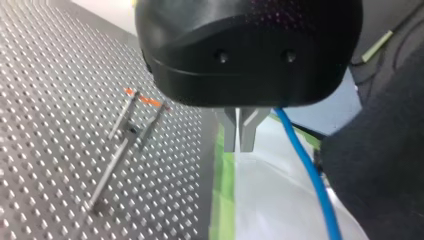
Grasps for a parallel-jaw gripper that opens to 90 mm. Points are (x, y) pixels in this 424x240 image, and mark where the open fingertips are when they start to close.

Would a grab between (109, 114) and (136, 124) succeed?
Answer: Yes

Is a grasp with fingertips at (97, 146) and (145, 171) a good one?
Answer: No

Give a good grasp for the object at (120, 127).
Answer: [[105, 129], [144, 115]]

